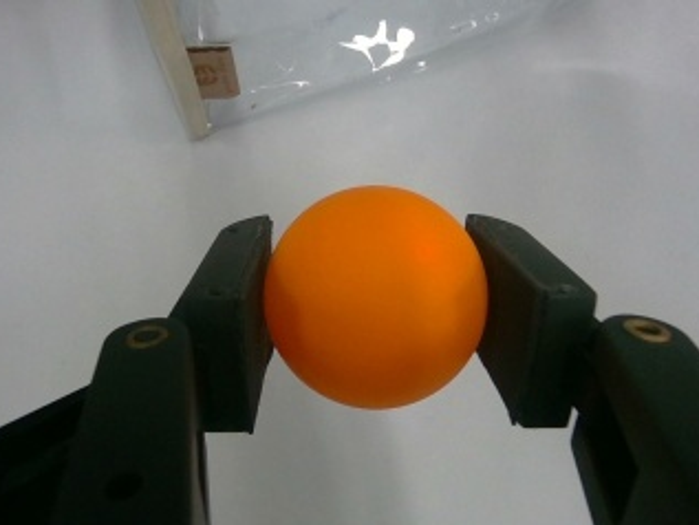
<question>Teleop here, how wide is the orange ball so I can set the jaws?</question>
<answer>Best guess: 1.6 inches.</answer>
